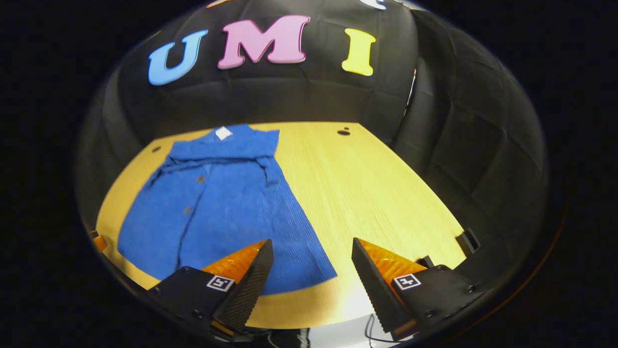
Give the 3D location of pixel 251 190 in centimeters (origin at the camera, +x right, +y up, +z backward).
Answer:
(-11.4, -3.7, -29.5)

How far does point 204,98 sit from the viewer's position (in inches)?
19.47

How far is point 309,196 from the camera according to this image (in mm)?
304

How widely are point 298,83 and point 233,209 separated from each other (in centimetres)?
59.0

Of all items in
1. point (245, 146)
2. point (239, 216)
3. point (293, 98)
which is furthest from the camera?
point (293, 98)

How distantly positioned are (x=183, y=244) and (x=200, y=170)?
22.5cm

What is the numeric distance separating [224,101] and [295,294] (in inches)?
29.08

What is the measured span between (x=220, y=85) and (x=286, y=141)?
1.339 ft

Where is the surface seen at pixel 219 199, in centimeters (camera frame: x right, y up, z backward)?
(-17.0, -5.5, -26.4)

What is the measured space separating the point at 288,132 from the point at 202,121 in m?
0.42

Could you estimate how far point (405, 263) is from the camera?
0.268 ft

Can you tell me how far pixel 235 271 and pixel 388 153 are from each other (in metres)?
0.55

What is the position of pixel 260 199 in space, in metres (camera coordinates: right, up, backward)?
(-0.090, -0.053, -0.280)

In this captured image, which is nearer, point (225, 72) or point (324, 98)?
point (225, 72)

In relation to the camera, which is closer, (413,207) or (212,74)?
(413,207)

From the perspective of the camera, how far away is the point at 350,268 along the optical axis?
0.18 meters

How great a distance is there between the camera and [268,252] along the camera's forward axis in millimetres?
132

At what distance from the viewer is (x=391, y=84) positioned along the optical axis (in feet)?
1.99

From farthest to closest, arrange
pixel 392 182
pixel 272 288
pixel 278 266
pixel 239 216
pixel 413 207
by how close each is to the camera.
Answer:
1. pixel 392 182
2. pixel 413 207
3. pixel 239 216
4. pixel 278 266
5. pixel 272 288

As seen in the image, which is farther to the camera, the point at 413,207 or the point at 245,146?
the point at 245,146

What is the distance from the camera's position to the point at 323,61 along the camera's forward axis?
1.627 ft

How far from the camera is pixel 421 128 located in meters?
0.68

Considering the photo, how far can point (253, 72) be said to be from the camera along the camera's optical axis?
0.48 m
